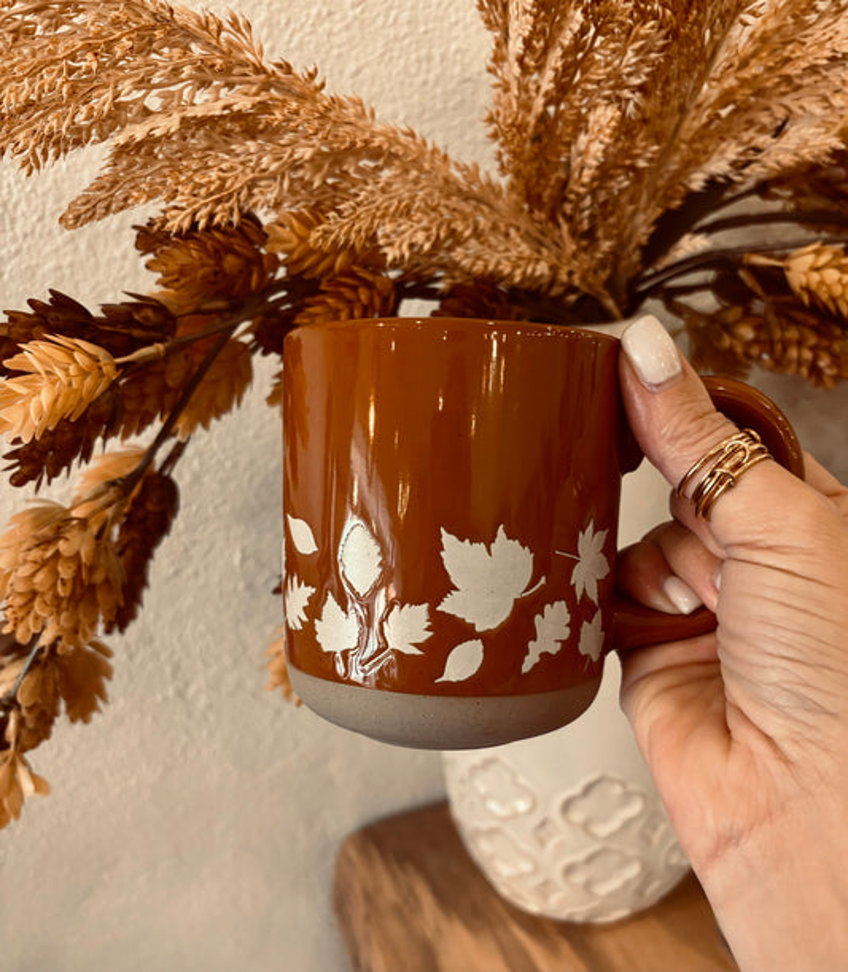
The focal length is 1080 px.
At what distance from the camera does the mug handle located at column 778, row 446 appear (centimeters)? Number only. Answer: 28.3
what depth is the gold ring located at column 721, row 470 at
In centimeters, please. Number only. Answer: 27.6
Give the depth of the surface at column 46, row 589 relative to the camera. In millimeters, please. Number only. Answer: 274
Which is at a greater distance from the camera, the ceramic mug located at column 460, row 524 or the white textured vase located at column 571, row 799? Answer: white textured vase
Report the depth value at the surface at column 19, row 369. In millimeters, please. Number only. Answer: 256
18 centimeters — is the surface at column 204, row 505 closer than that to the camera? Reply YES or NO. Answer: NO
